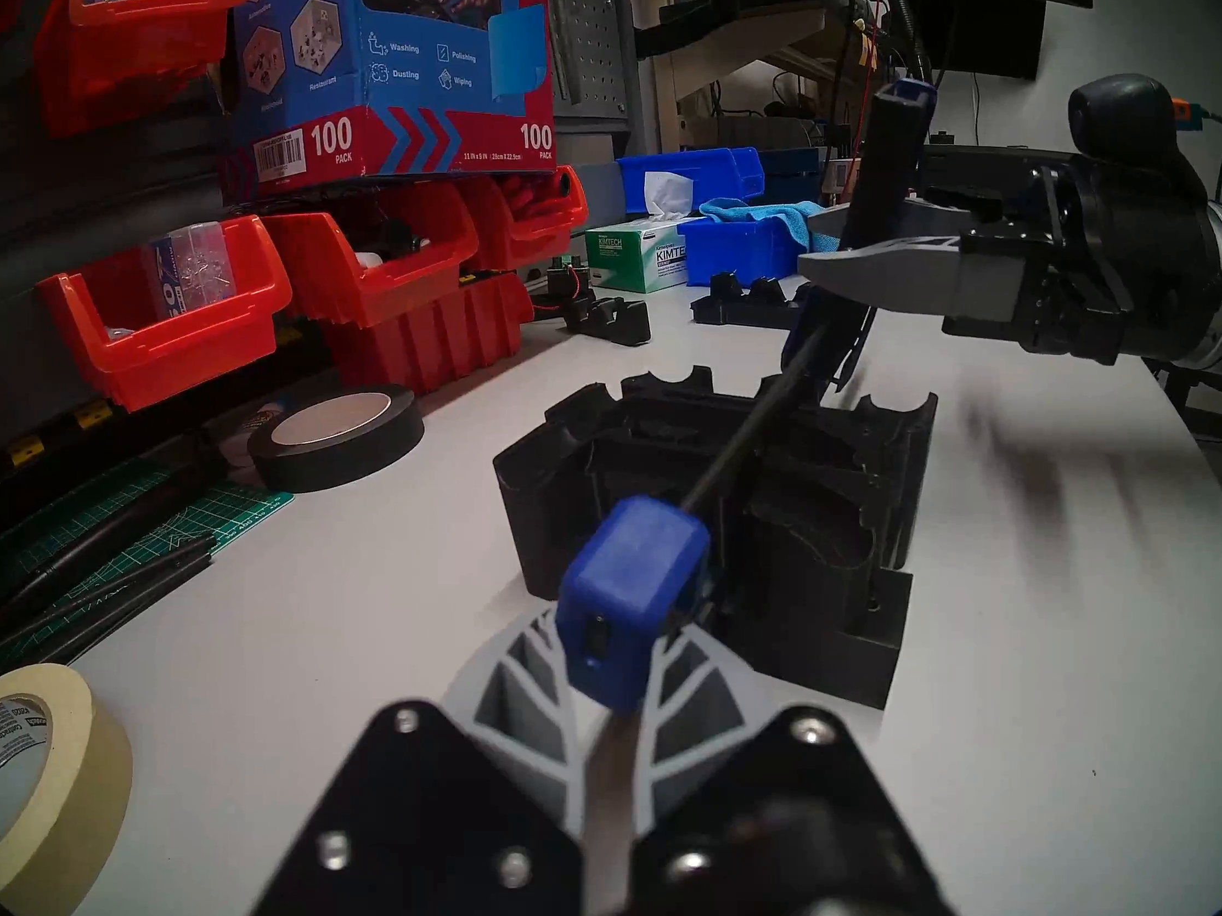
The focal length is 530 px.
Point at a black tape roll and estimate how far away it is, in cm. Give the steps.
Location: (336, 436)
Opposite edges: (256, 469), (418, 412)
Span in the image = sqrt((418 - 256)**2 + (469 - 412)**2) = 172 px
Real span ~ 10.3 cm
Depth = focal length * real span / span in the image = 530 * 10.3 / 172 = 31.7 cm
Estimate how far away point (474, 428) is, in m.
0.355
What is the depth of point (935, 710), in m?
0.141
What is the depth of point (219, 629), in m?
0.206
